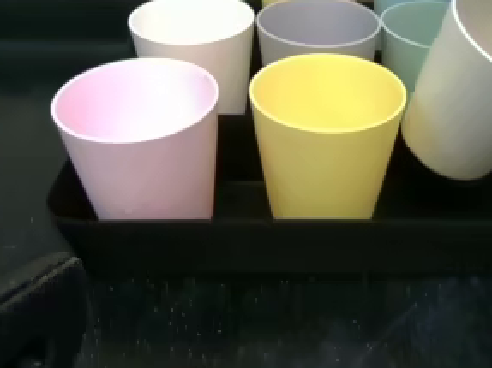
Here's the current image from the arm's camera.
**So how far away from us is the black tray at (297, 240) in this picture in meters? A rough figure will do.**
0.27

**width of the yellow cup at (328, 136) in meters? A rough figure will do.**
0.07

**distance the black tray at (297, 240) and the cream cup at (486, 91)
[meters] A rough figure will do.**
0.11

